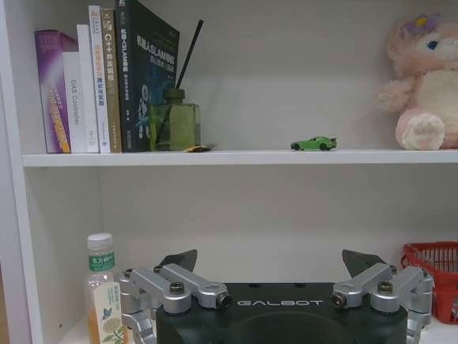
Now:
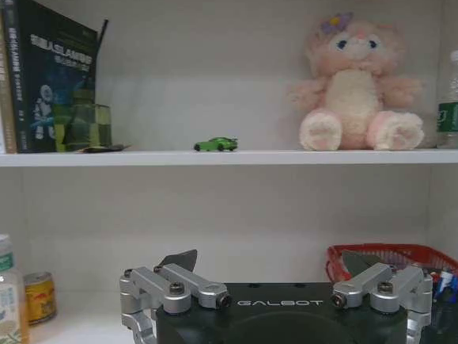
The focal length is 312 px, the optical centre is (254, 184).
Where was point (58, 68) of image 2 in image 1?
[152, 68]
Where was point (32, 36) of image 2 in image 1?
[138, 37]
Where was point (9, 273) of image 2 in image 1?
[111, 272]
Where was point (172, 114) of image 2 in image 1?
[251, 114]
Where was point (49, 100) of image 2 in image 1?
[146, 99]
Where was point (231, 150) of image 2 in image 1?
[328, 149]
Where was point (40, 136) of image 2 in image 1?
[141, 135]
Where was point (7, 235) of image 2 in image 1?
[110, 234]
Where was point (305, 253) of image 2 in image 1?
[378, 251]
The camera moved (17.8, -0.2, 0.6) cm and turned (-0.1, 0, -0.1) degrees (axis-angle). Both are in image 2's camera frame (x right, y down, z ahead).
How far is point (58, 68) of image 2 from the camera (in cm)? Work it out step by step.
Match in image 1: (152, 68)
Lens distortion: small
Corrected for the turn = (152, 68) rotated by (0.1, 0, 0.1) degrees = (152, 67)
Shift in x = 152 - 58 = 94 px
Pixels from centre = 152 - 254 = -102 px
Depth = (focal length × move right - pixels from centre × move ahead) / shift = (312 × 17.8 - (-102) × 0.6) / 94 = (5553.6 - (-61.2)) / 94 = 5614.8 / 94 = 59.7 cm
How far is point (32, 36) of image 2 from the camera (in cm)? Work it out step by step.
Match in image 1: (138, 37)
Lens distortion: small
Corrected for the turn = (138, 37) rotated by (0.1, 0, 0.1) degrees = (138, 36)
Shift in x = 138 - 32 = 106 px
Pixels from centre = 138 - 254 = -116 px
Depth = (focal length × move right - pixels from centre × move ahead) / shift = (312 × 17.8 - (-116) × 0.6) / 106 = (5553.6 - (-69.6)) / 106 = 5623.2 / 106 = 53.0 cm
